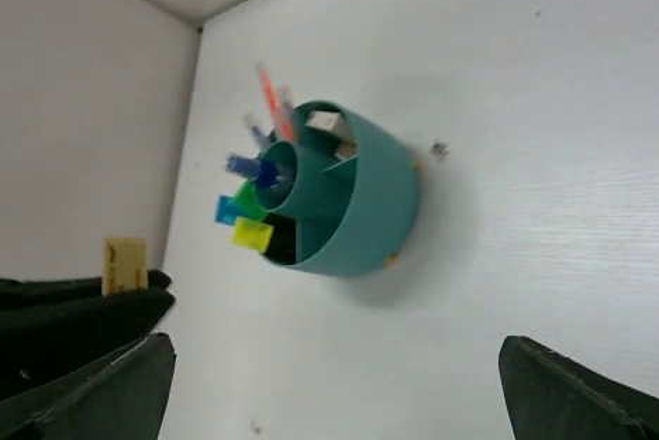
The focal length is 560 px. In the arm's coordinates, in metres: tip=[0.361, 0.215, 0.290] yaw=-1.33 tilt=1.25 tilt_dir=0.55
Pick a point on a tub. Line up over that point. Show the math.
Tub: pixel (366, 216)
Where the gripper would land: (646, 389)
Error right in the image: about -0.166 m
Error up in the image: about 0.139 m
Image right, in the arm's axes = (cos(yaw), sin(yaw)) = (cos(-1.33), sin(-1.33)) = (0.238, -0.971)
Image up, in the arm's axes = (-sin(yaw), cos(yaw)) = (0.971, 0.238)
Move = error right * image right + error up * image up = -0.166 * (0.238, -0.971) + 0.139 * (0.971, 0.238) = (0.095, 0.194) m
Goal = tip + move = (0.361, 0.215) + (0.095, 0.194) = (0.456, 0.409) m
Length of the move = sqrt(0.095^2 + 0.194^2) = 0.216 m
Already lined up (within 0.02 m)? 0.216 >= 0.02, so no
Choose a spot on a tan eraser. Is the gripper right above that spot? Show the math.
Tan eraser: pixel (124, 263)
Where the gripper would land: (646, 389)
Error right in the image: about -0.165 m
Error up in the image: about 0.060 m
Image right, in the arm's axes = (cos(yaw), sin(yaw)) = (cos(-1.33), sin(-1.33)) = (0.238, -0.971)
Image up, in the arm's axes = (-sin(yaw), cos(yaw)) = (0.971, 0.238)
Move = error right * image right + error up * image up = -0.165 * (0.238, -0.971) + 0.060 * (0.971, 0.238) = (0.019, 0.174) m
Goal = tip + move = (0.361, 0.215) + (0.019, 0.174) = (0.380, 0.389) m
Length of the move = sqrt(0.019^2 + 0.174^2) = 0.175 m
Lined up (within 0.02 m)? 0.175 >= 0.02, so no
